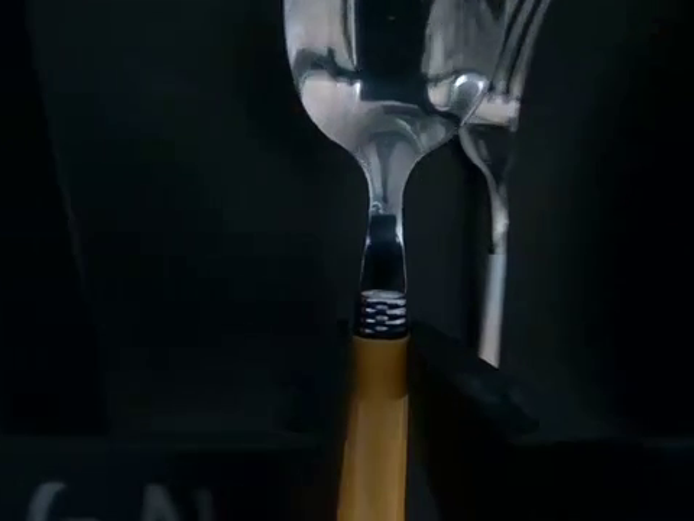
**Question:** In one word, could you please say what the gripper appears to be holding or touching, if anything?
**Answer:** Spoon

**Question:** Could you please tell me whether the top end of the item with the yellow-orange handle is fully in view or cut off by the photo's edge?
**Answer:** Its top end is cut off by the upper edge of the photo.

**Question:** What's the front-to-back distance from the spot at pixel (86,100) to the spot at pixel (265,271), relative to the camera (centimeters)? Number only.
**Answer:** 2.1

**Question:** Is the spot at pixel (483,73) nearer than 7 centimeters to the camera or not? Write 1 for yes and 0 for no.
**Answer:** 0

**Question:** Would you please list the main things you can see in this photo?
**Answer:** I can see a spoon with a yellow-orange handle, a metal fork, and dark gripper parts against a dark background.

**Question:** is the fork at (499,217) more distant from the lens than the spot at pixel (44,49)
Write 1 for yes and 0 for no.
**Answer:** 1

